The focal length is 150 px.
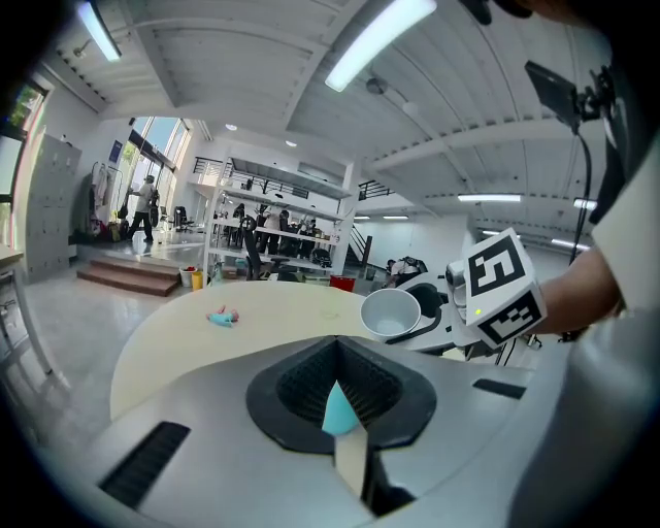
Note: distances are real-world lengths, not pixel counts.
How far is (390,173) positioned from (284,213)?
2477 mm

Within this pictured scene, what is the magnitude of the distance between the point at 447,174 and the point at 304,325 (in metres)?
3.578

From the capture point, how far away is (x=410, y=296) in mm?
192

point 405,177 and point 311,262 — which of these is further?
point 405,177

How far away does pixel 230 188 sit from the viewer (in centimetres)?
157.7

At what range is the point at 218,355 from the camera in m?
0.249

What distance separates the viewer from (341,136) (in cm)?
223.9

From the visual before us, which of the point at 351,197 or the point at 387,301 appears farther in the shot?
the point at 351,197

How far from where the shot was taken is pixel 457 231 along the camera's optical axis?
3.909 m

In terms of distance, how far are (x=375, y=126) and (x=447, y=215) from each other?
12.393ft

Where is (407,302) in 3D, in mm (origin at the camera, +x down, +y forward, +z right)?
(55, 195, 101)

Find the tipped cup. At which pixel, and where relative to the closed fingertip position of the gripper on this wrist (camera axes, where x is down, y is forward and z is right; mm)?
(391, 311), offset (19, 101, 76)

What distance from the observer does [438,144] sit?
163.2 centimetres

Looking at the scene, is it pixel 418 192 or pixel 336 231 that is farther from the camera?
pixel 418 192

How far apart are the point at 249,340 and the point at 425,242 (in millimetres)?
5476

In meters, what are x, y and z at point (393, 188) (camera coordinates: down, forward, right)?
(-1.758, 3.356, 1.427)

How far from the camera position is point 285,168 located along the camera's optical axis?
6.001 ft

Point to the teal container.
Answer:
(338, 408)

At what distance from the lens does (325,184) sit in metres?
2.104
